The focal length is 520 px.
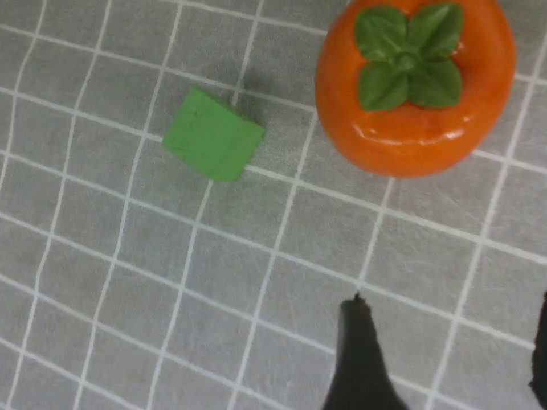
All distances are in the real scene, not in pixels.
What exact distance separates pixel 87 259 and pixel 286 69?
0.17 metres

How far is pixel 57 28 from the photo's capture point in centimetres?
33.0

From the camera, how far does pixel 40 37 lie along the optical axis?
13.13 inches

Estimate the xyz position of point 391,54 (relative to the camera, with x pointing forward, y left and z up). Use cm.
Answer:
(21.7, -4.8, 6.2)

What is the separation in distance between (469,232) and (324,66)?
0.354 feet

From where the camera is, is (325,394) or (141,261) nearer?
(325,394)

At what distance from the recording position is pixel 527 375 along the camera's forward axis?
0.25 m

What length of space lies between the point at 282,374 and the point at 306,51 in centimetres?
17.7

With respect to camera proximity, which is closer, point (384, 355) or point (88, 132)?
point (384, 355)

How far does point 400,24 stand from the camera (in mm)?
216

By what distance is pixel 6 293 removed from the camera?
0.34m

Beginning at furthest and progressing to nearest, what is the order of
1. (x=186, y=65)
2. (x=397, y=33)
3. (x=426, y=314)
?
(x=186, y=65)
(x=426, y=314)
(x=397, y=33)

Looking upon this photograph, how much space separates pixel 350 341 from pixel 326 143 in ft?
0.64

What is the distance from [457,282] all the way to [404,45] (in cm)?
11.8

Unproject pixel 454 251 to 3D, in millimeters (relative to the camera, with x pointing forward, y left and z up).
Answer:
(259, -89, -23)

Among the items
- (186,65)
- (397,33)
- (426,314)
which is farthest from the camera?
(186,65)

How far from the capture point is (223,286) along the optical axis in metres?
0.29

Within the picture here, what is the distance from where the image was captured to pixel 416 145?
21.8 centimetres

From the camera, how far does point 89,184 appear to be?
0.32 metres

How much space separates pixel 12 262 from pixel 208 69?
0.18m

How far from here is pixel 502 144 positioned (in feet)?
0.84

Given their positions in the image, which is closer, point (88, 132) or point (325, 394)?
point (325, 394)

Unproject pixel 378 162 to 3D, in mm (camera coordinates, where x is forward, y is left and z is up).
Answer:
(228, -46, 19)
